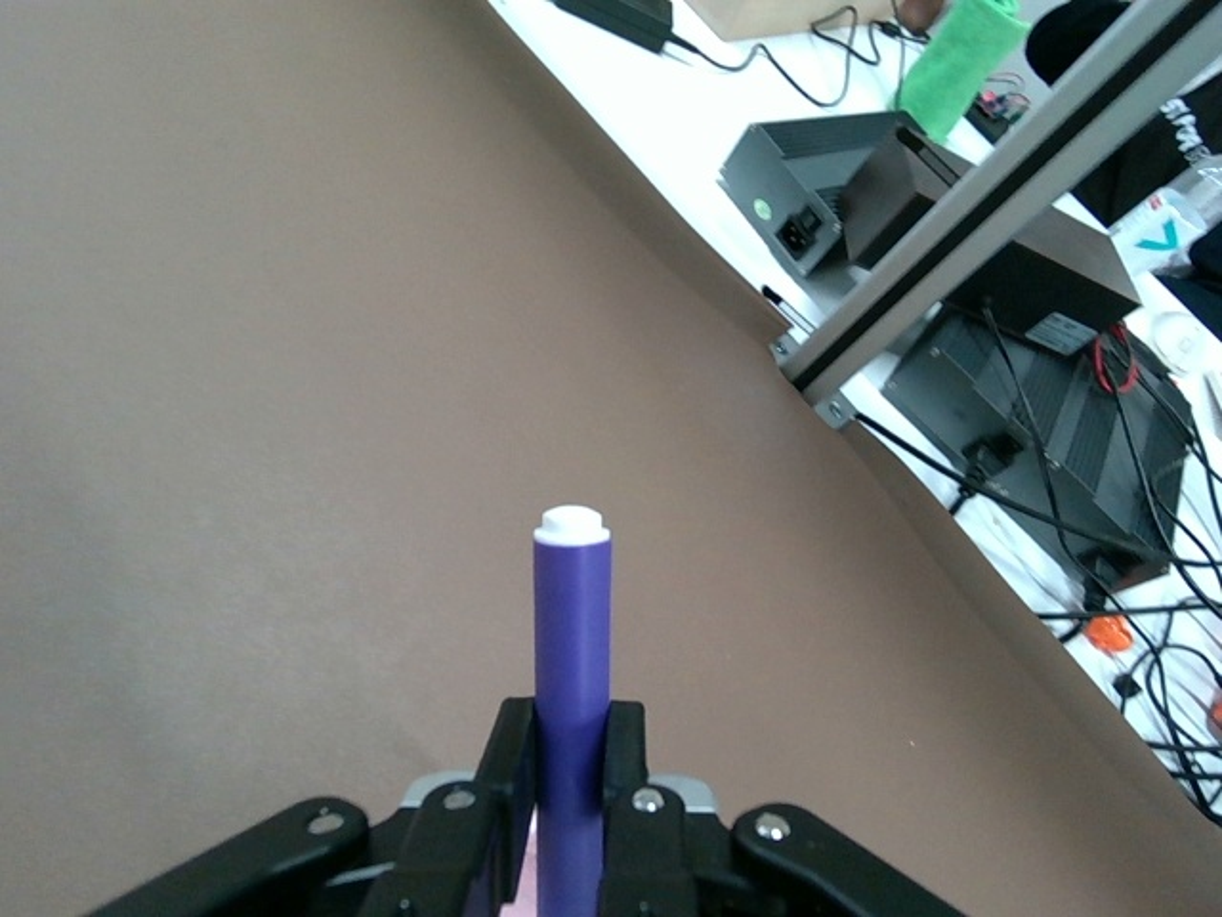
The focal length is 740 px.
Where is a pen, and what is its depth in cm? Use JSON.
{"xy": [571, 650], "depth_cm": 14.9}
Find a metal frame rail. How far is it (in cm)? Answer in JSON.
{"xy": [993, 191], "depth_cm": 38.2}
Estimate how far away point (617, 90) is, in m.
0.624
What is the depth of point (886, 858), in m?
0.370
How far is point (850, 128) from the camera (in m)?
0.658
